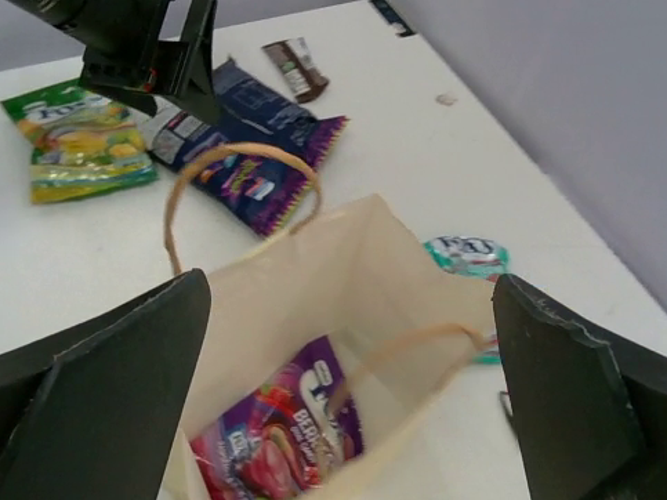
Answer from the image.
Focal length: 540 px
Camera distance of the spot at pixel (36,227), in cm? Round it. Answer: Roughly 62 cm from the viewpoint.
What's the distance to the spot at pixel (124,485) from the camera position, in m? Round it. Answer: Roughly 0.11 m from the viewpoint.
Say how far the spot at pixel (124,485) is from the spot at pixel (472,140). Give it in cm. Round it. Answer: That's roughly 73 cm.
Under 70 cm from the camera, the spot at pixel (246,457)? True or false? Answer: true
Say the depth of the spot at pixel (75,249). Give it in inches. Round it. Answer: I'd estimate 24 in.
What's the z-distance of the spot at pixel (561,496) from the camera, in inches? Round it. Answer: 4 in.
